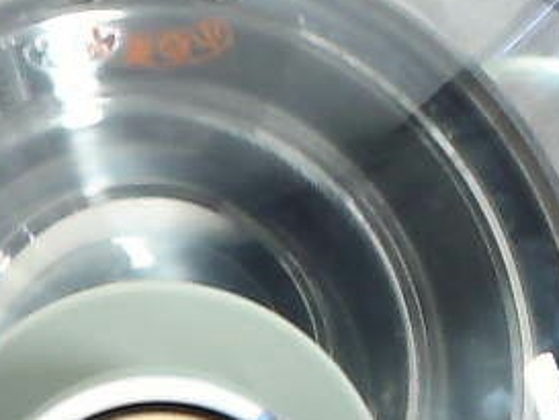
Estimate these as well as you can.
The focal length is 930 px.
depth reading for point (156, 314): 13 cm
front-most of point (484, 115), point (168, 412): point (168, 412)
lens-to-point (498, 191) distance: 26 cm
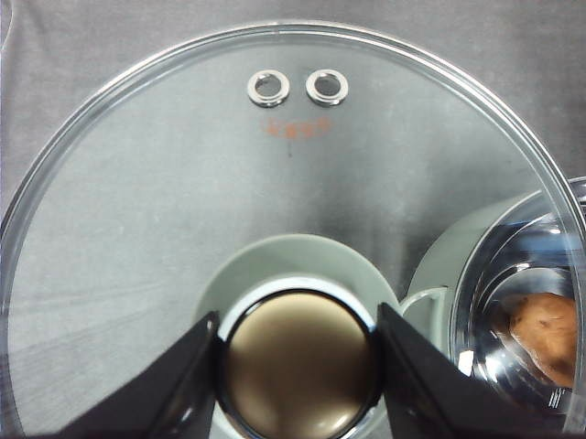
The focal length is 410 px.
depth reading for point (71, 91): 47 cm
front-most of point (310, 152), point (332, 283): point (332, 283)
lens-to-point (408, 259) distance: 43 cm
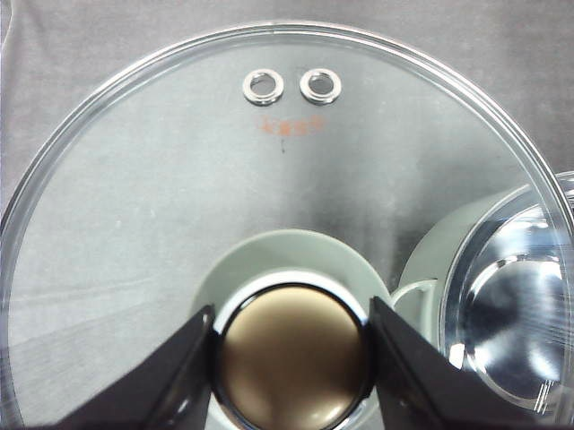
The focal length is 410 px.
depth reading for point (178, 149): 45 cm
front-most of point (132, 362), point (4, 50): point (132, 362)
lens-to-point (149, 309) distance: 42 cm
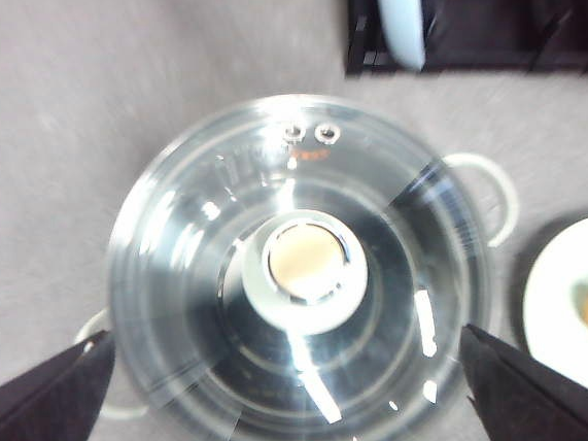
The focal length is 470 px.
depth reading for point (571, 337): 42 cm
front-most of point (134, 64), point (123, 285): point (123, 285)
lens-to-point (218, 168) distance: 33 cm
